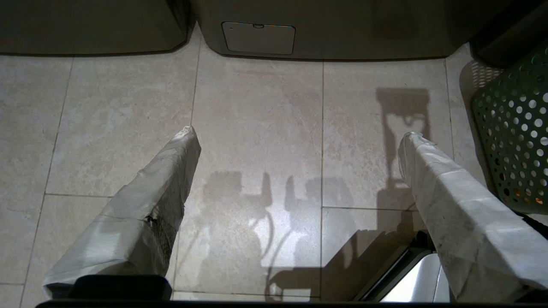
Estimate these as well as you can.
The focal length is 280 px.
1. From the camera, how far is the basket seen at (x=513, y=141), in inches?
22.8 inches
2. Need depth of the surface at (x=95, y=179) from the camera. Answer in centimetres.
65.1 centimetres
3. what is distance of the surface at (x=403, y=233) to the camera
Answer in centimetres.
64.7 centimetres
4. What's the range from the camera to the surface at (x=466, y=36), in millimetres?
642 millimetres
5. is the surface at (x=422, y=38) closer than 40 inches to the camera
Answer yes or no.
Yes
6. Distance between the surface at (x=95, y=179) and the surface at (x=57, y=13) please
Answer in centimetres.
36.1 centimetres
